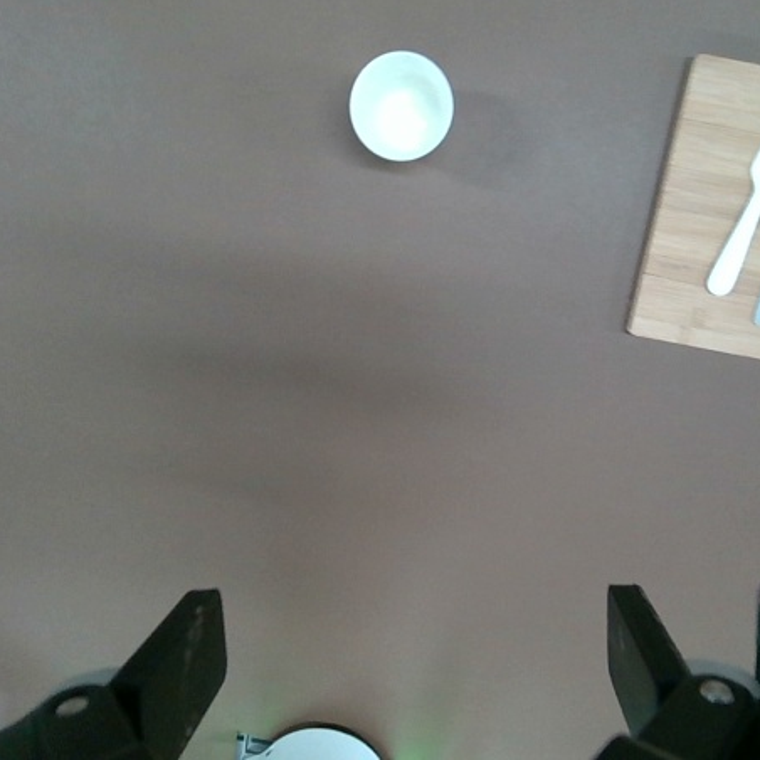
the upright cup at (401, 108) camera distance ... 0.525 metres
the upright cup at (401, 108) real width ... 0.078 metres
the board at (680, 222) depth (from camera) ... 0.556 metres
